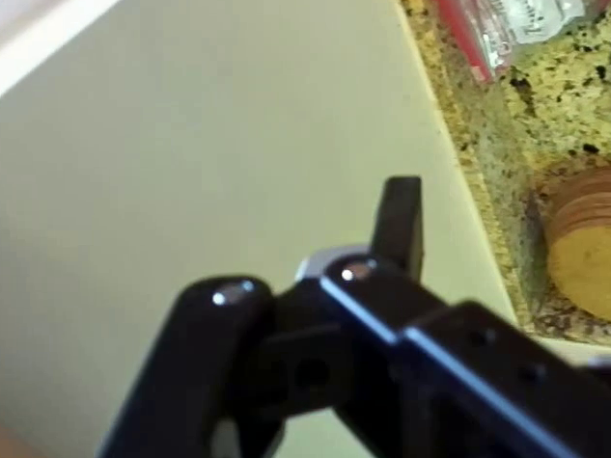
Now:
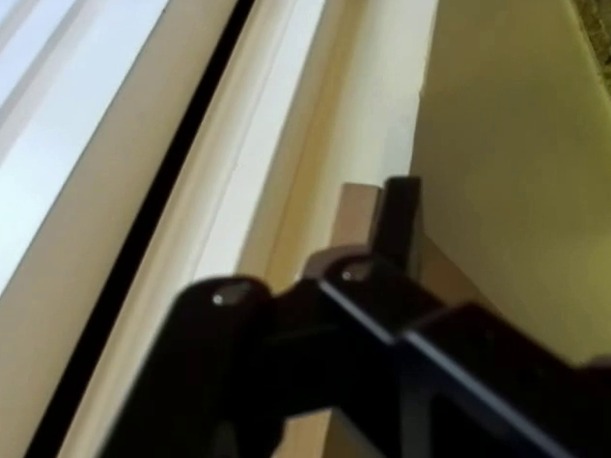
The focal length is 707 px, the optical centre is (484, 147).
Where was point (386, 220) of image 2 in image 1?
on the gripper
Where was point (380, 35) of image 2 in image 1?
[9, 54]
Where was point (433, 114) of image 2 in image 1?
out of view
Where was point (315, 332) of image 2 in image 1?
on the gripper
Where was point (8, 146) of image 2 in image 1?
out of view
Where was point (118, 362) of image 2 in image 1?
out of view
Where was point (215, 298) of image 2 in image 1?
on the gripper
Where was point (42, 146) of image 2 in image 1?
out of view
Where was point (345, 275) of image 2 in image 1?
on the gripper
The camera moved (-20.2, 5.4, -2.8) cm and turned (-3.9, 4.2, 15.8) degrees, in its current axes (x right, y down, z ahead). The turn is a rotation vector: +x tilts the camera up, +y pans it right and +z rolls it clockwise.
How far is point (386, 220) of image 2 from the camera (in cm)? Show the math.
Same point in image 1: it moves with the camera, so can't triangulate
Estimated depth ≈ 13.5 cm
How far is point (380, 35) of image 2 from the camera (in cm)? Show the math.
Same point in image 1: (9, 54)
Lens distortion: small
With the camera's turn undone = (9, 54) rotated by (3.9, -4.2, -15.8) degrees = (-87, 148)
Shift in x = -87 - 380 = -467 px
Pixels from centre = -87 - 484 = -571 px
Depth = (focal length · move right - pixels from centre · move ahead) / shift = (707 · (-20.2) - (-571) · (-2.8)) / (-467) = (-14281.4 - 1598.8) / (-467) = -15880.2 / (-467) = 34.0 cm
